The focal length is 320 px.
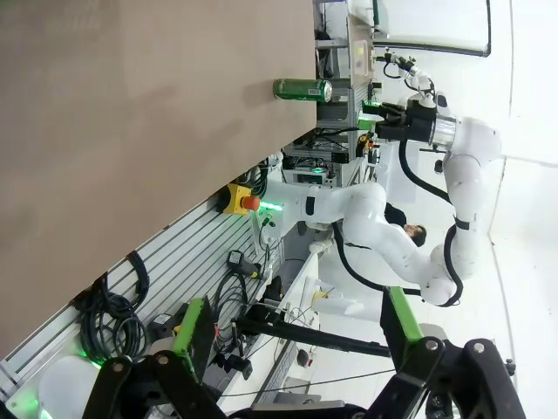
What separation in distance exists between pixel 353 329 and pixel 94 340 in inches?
107.18

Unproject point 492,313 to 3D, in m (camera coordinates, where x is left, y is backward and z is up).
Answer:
(-2.423, -2.915, -1.131)

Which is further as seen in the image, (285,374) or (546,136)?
(546,136)

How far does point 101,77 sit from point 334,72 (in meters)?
3.915

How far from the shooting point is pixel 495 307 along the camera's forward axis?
2.977m

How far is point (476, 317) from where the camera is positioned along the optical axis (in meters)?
2.973

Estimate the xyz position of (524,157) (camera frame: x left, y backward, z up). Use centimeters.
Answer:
(-340.8, -342.1, 79.5)

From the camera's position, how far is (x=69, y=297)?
12.23 inches

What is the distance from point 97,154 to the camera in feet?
1.082

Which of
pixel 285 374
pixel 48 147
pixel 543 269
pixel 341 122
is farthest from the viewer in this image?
pixel 543 269

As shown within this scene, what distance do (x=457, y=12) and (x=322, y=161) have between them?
2747mm

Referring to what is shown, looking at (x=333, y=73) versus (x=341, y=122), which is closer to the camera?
(x=341, y=122)

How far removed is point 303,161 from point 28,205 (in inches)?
109.48

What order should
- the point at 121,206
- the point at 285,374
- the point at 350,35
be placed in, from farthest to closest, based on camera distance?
the point at 350,35 > the point at 285,374 > the point at 121,206

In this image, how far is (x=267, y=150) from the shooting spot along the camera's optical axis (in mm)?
745

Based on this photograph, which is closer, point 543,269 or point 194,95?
point 194,95

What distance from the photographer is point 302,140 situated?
118.16 inches

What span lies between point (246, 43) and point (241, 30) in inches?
1.29

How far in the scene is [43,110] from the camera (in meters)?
0.250

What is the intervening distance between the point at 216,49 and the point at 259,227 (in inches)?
24.30

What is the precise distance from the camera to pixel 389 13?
3325 millimetres

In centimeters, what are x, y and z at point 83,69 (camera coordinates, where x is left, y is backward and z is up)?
(22.3, -28.3, 16.5)

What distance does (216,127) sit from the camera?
1.799ft
